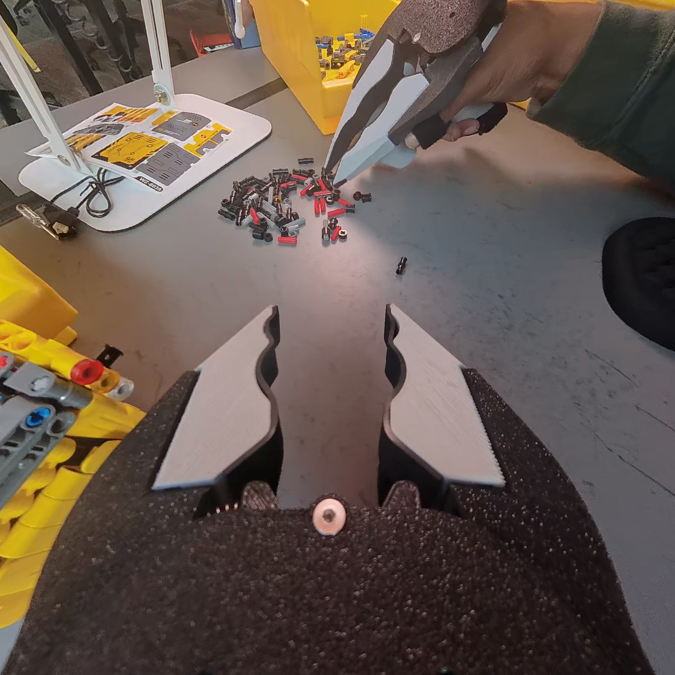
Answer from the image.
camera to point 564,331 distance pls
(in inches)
7.9 inches.

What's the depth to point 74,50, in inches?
49.4 inches.

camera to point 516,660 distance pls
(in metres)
0.038 metres.

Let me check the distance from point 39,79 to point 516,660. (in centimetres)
327.3 centimetres.

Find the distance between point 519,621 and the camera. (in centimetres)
4.1 centimetres.

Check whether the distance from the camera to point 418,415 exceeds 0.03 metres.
Yes.

